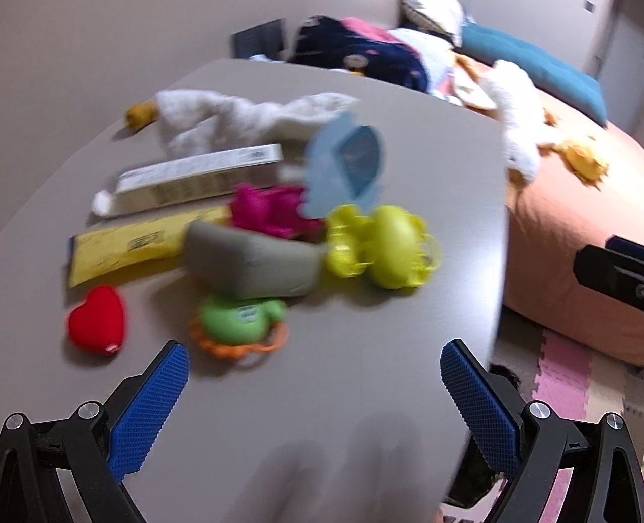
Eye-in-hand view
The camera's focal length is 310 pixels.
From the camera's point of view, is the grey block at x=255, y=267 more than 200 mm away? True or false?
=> False
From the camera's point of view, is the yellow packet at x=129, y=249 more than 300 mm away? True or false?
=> False
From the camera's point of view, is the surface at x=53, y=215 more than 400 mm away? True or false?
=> False
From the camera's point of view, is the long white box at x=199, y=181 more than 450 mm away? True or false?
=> False
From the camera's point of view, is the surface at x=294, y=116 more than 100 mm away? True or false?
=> True
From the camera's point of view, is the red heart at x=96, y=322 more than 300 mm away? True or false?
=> False
